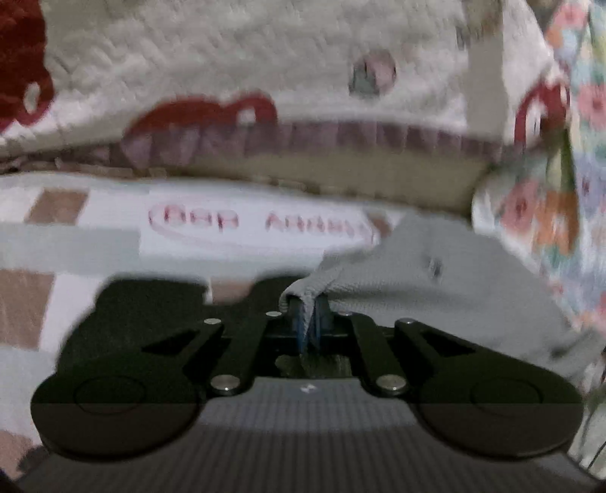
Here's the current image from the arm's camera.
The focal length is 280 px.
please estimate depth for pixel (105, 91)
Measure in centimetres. 23.7cm
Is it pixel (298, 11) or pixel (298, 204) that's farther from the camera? Pixel (298, 204)
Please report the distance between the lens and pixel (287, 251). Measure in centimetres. 29.7cm
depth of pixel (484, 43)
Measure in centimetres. 33.3cm
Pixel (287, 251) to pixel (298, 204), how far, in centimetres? 10.5cm
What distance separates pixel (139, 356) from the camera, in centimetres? 6.2cm
